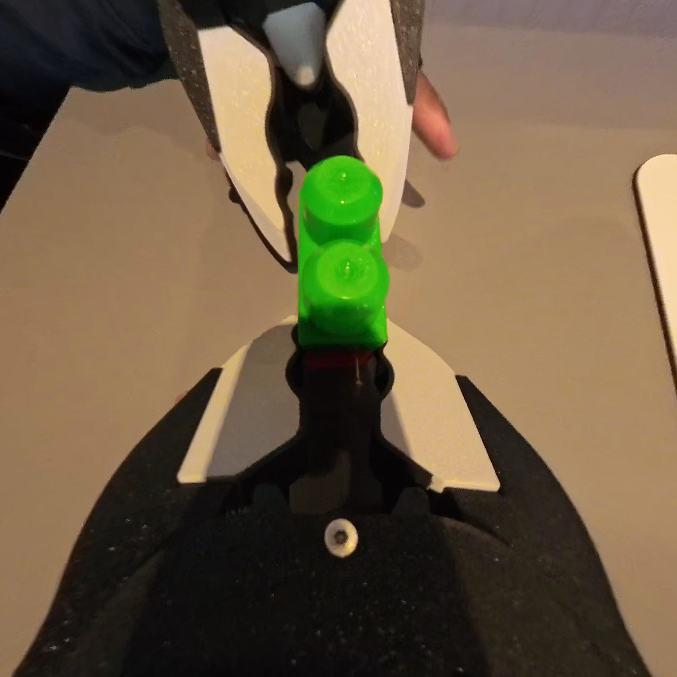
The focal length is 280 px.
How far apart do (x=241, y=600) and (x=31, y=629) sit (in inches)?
6.44

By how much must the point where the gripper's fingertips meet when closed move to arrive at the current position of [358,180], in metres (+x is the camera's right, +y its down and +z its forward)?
(0.006, -0.042, -0.054)

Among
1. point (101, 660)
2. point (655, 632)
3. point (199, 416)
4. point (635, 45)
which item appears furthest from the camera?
point (635, 45)

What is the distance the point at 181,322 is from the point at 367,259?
0.127 m

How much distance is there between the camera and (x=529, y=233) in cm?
18.3

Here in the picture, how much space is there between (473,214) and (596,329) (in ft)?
0.330

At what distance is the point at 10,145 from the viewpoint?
20.8 centimetres

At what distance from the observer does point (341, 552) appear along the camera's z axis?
0.161 feet

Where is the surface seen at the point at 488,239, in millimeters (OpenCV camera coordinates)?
(96, -63, 182)

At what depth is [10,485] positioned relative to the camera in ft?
0.448

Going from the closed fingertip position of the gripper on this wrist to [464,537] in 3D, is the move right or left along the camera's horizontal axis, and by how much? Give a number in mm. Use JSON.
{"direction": "right", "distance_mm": 22}

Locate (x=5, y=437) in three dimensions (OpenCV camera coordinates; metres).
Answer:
(-0.167, 0.050, 0.143)

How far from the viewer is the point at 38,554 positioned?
129mm

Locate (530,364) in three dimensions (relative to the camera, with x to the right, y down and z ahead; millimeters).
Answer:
(107, 14, 158)

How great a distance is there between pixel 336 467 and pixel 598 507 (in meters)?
0.128

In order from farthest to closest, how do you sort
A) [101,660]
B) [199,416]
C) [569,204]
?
1. [569,204]
2. [199,416]
3. [101,660]

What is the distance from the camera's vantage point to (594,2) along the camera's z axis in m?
0.252

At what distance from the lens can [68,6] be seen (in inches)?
7.47

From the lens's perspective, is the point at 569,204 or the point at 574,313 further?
the point at 569,204

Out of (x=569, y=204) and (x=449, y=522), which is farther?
(x=569, y=204)

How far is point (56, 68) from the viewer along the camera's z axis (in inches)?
8.41

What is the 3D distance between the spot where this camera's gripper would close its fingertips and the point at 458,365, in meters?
0.071

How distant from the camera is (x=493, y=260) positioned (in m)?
0.177

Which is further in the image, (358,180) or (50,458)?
(50,458)

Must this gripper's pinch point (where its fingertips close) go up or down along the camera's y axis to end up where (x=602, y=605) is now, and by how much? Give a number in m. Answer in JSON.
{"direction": "down", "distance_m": 0.052}

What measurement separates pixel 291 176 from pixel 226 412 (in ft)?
0.565

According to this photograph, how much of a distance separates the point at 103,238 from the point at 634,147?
14.51 inches
